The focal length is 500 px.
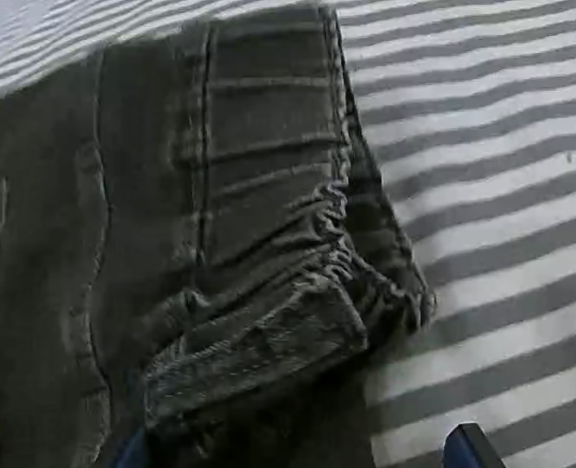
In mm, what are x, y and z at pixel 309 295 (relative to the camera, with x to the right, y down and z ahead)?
(5, 14, 117)

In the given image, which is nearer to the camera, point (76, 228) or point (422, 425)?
point (422, 425)

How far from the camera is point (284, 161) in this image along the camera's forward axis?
14.5cm

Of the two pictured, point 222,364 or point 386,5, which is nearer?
point 222,364

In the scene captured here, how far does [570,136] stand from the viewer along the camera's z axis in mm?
159

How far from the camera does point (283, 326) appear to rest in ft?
0.379

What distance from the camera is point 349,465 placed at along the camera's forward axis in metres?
0.115

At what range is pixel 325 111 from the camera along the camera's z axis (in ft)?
0.492

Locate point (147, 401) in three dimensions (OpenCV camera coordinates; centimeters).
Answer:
(-3.4, 4.0, 11.3)

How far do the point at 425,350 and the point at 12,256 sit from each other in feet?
0.490

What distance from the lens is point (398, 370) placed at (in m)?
0.127

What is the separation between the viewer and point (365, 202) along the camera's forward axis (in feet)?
0.496

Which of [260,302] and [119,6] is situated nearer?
[260,302]

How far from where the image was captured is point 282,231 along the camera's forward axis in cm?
13.1

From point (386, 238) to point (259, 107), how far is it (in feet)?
0.192

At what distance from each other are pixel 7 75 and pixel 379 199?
10.96 inches

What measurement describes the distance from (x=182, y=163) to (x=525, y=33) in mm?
162
